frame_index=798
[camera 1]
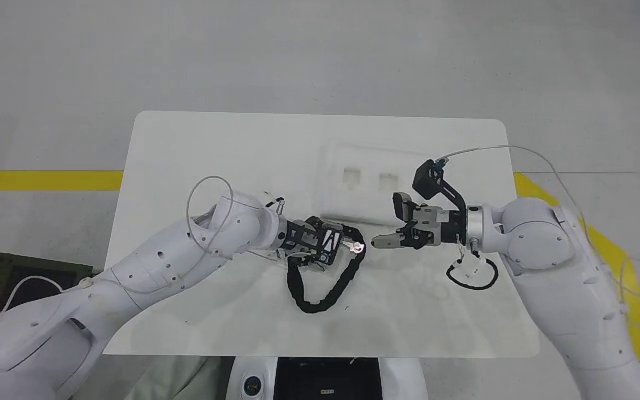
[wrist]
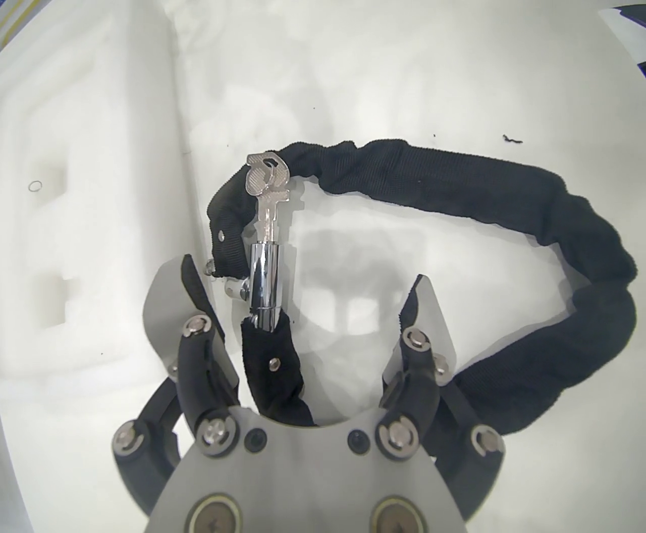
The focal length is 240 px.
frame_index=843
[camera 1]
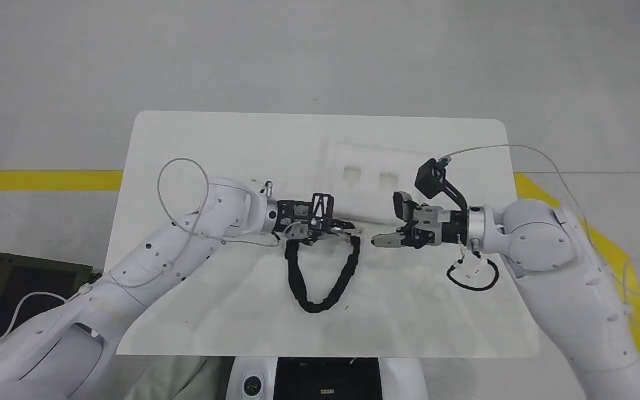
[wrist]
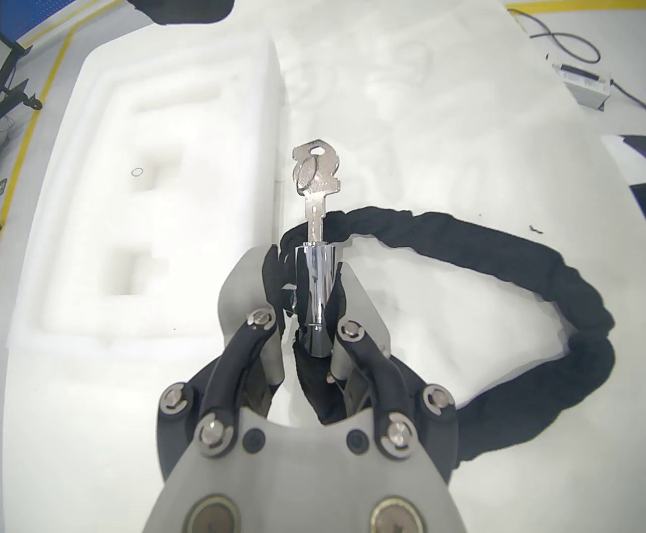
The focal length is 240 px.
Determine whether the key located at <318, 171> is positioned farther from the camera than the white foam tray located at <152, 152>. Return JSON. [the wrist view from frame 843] {"estimate": false}
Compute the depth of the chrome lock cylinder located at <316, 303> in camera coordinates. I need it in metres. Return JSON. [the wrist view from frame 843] {"estimate_m": 0.107}
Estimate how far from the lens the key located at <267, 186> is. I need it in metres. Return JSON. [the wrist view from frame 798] {"estimate_m": 0.129}
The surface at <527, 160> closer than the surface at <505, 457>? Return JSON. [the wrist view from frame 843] {"estimate": false}
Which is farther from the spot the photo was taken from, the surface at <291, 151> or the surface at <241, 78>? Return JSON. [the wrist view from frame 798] {"estimate": "surface at <241, 78>"}
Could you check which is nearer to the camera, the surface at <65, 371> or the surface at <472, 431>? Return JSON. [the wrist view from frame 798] {"estimate": "surface at <472, 431>"}
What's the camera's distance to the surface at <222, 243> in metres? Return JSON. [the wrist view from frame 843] {"estimate_m": 0.170}
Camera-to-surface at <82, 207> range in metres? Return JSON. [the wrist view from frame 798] {"estimate_m": 0.154}
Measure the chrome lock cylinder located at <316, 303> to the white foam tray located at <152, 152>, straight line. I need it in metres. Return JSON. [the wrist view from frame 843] {"estimate_m": 0.216}
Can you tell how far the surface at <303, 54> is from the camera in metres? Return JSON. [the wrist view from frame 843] {"estimate_m": 0.269}
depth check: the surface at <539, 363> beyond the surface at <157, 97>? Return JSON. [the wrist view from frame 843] {"estimate": false}
